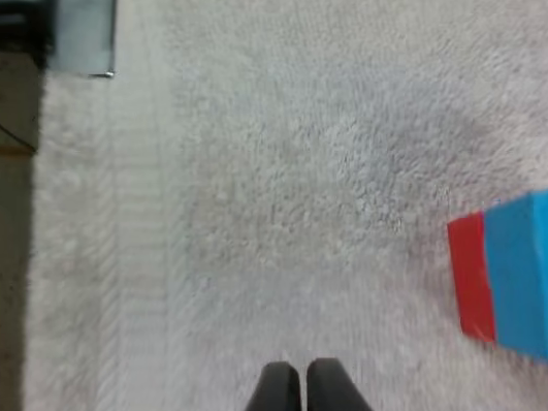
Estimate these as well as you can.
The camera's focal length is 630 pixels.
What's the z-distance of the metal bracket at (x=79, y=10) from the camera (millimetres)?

Around 246 mm.

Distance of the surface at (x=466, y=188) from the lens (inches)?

Looks like 9 in.

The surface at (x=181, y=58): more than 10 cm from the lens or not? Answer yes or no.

Yes

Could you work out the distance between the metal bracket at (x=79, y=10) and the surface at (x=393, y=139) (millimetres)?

About 130 mm.

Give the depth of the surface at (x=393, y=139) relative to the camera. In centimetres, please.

It's roughly 23 cm from the lens.

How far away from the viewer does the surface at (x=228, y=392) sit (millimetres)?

It's about 220 mm away.

